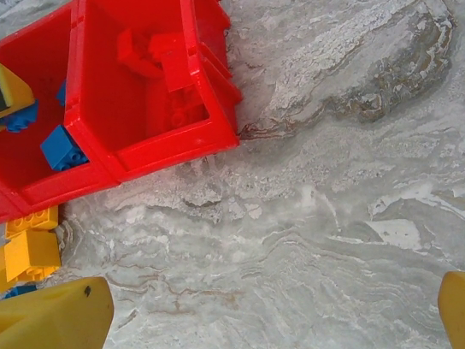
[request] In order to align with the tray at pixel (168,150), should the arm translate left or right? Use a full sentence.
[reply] Relative to the end effector, the tray falls on the left.
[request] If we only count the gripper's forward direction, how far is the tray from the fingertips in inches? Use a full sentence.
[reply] The along-axis distance from the fingertips to the tray works out to 7.1 inches.
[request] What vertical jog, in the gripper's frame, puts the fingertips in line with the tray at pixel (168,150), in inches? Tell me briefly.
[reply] The gripper should go 1.3 inches down.
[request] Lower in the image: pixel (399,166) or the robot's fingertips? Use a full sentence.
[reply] The robot's fingertips are lower in the image.
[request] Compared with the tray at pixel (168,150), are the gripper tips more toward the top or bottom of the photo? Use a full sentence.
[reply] The gripper tips are nearer the bottom of the photo than the tray at pixel (168,150).
